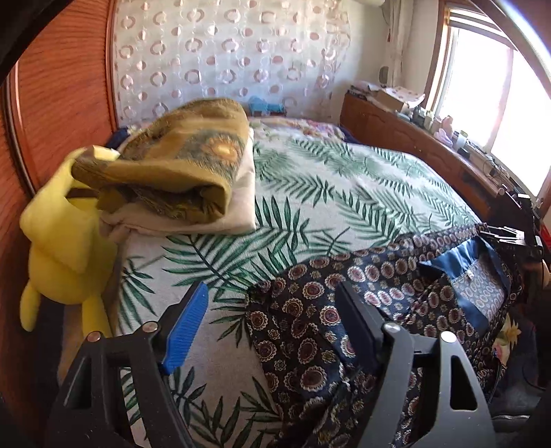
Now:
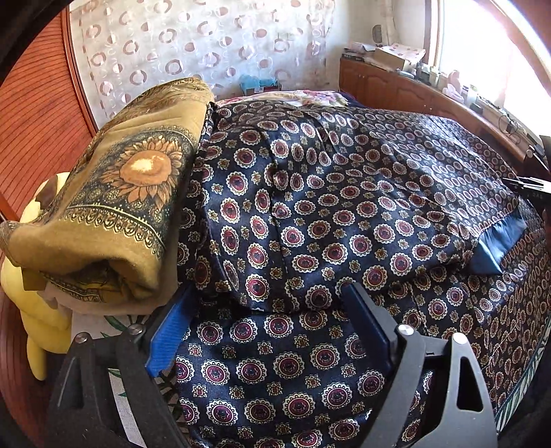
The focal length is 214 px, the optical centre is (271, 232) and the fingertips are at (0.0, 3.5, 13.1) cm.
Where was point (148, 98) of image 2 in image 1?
[198, 107]
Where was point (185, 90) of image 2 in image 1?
[230, 110]
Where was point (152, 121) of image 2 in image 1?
[216, 126]
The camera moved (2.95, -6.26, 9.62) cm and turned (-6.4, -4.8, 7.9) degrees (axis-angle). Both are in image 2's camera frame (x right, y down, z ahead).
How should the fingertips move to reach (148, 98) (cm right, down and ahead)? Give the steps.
Same point in image 1: (198, 107)
Lens distortion: too large to triangulate
Depth by eye ≈ 20.0 cm
Right of the camera ≈ -15.6 cm
Down from the camera ≈ -17.1 cm
Offset = (right, down, depth) − fingertips = (-15.6, -17.1, 20.0) − (0.0, 3.5, 13.1) = (-15.6, -20.6, 6.9) cm
Would the fingertips close on that exact spot? no
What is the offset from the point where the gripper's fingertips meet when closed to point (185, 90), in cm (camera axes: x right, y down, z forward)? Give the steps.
Same point in image 1: (230, 110)
Lens distortion: too large to triangulate
Depth by eye ≈ 19.9 cm
Right of the camera ≈ -10.3 cm
Down from the camera ≈ -17.0 cm
Offset = (right, down, depth) − fingertips = (-10.3, -17.0, 19.9) − (0.0, 3.5, 13.1) = (-10.3, -20.5, 6.8) cm
Would the fingertips close on that exact spot? no
